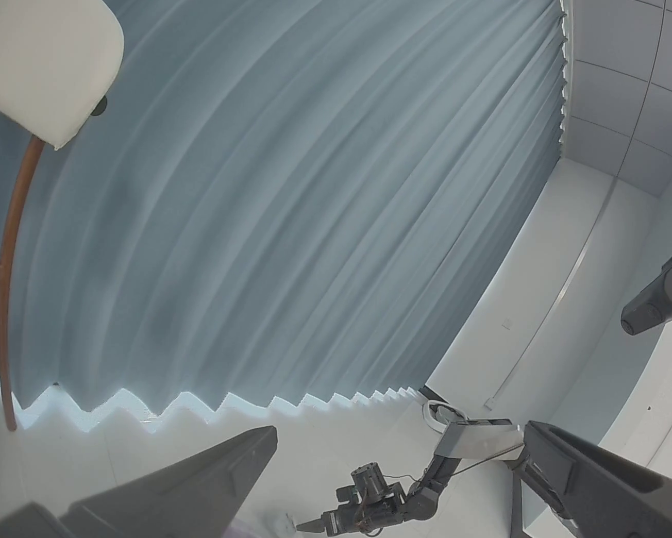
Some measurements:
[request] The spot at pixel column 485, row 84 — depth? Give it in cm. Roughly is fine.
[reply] 91 cm
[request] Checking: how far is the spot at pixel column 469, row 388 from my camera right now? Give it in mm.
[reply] 1991 mm
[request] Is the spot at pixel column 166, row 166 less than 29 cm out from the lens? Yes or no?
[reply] no
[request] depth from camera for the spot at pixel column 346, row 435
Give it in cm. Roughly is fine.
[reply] 111 cm
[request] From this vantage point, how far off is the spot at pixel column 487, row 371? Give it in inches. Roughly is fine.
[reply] 76 in
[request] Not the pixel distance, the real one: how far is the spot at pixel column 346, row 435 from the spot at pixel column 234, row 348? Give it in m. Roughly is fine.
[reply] 0.70 m
